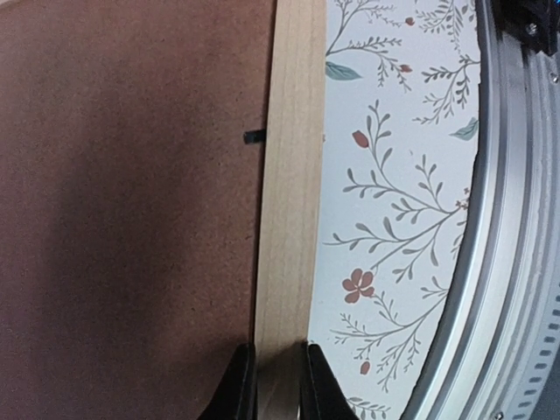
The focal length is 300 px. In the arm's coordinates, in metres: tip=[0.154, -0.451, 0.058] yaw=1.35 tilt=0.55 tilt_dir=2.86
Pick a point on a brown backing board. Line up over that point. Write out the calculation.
Brown backing board: pixel (131, 100)
Spot straight below the gripper: (275, 316)
Gap right in the picture ≈ -0.062 m
Gap up in the picture ≈ 0.099 m
Picture right, in the arm's axes = (cos(yaw), sin(yaw)) = (cos(1.35), sin(1.35)) = (0.219, 0.976)
Picture up, in the arm's axes = (-sin(yaw), cos(yaw)) = (-0.976, 0.219)
Move = gap right * picture right + gap up * picture up = -0.062 * (0.219, 0.976) + 0.099 * (-0.976, 0.219) = (-0.110, -0.039) m
Target = tip + move = (0.154, -0.451) + (-0.110, -0.039) = (0.044, -0.490) m
Length of the move = sqrt((-0.110)^2 + (-0.039)^2) = 0.117 m
Lined up before moving (within 0.02 m)? 0.117 >= 0.02, so no
